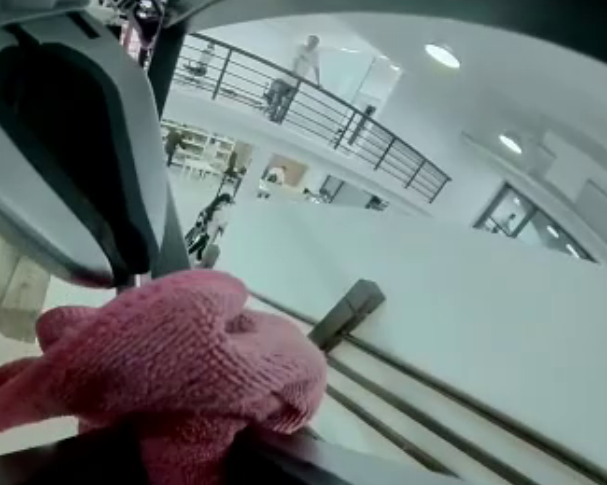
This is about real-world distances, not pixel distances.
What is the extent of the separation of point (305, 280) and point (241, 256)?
3.777ft

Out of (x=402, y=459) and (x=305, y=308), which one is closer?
(x=402, y=459)

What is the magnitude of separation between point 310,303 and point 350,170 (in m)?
4.58

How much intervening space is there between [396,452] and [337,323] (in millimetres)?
836

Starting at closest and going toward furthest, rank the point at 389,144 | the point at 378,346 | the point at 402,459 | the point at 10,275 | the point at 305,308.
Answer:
1. the point at 10,275
2. the point at 402,459
3. the point at 378,346
4. the point at 305,308
5. the point at 389,144

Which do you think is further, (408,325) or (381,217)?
(381,217)

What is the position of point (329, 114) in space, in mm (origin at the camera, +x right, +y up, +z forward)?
(614, 2509, 5831)

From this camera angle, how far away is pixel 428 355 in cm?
150.2

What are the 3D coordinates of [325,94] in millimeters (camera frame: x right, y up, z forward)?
(527, 2654, 5240)

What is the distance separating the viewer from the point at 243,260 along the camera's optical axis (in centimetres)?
319.7

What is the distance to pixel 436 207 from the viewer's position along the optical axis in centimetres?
831.0

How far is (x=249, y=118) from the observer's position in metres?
4.71

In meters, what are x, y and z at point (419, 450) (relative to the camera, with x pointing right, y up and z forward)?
(0.682, -1.007, 1.314)

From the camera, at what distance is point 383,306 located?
1800mm

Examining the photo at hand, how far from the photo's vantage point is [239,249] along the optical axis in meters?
3.33

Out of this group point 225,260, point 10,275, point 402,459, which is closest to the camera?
point 10,275

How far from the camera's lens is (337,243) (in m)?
2.23

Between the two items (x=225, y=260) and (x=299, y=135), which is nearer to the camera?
(x=225, y=260)

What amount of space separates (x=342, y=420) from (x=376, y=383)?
1.126 feet

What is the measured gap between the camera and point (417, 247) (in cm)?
175.2

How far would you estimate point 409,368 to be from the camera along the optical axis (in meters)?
1.54

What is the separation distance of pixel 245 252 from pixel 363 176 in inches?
162.09

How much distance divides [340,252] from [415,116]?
578.3cm
